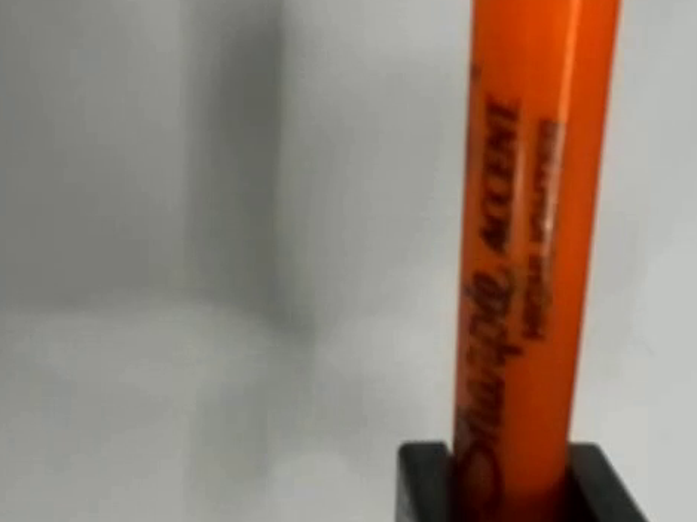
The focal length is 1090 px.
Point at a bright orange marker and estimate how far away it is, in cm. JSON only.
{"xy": [546, 12], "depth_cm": 12.7}
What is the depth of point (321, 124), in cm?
21.0
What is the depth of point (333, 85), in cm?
20.7
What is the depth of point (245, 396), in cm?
23.1
